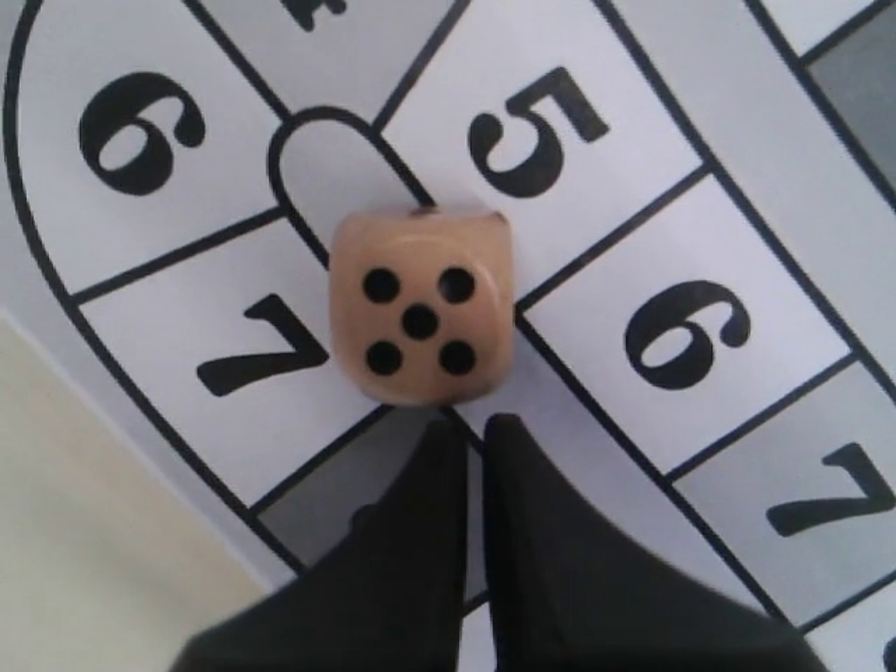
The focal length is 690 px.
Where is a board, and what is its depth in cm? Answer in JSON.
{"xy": [704, 238], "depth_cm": 13.0}
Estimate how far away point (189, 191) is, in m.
0.131
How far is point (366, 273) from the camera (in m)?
0.104
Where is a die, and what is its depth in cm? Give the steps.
Location: (422, 279)
Opposite edges: (329, 307), (513, 307)
Size in the image = 513 − 329 = 184 px
Real size ≈ 2.8 cm
Distance from the camera = focal length × real size / size in the image = 690 × 2.8 / 184 = 10.5 cm
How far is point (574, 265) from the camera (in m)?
0.132
